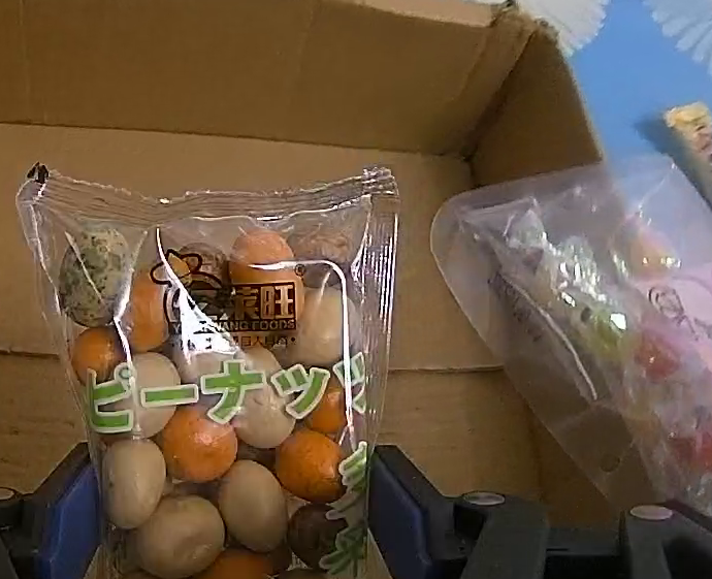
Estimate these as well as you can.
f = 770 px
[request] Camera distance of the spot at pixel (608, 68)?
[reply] 532 mm
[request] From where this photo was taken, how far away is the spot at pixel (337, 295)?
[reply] 147 mm
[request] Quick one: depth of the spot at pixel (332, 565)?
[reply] 140 mm
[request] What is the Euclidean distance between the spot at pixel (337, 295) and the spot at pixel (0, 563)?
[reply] 85 mm
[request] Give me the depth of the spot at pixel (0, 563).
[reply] 78 mm
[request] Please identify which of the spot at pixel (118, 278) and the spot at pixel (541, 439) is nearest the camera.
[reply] The spot at pixel (118, 278)
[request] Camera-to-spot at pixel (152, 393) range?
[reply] 133 mm
